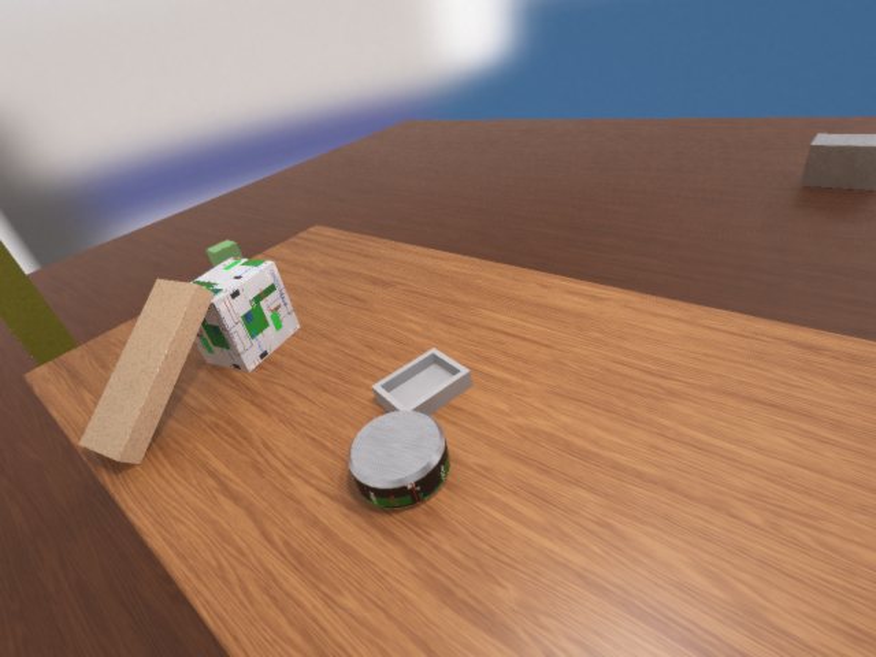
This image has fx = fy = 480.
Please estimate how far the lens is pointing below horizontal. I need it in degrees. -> 34°
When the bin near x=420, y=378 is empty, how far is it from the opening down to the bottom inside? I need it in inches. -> 0.6 in
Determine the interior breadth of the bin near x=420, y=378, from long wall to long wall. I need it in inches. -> 1.9 in
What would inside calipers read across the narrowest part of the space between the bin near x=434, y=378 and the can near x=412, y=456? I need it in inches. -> 0.2 in
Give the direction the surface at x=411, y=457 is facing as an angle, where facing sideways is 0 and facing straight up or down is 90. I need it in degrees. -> 90°
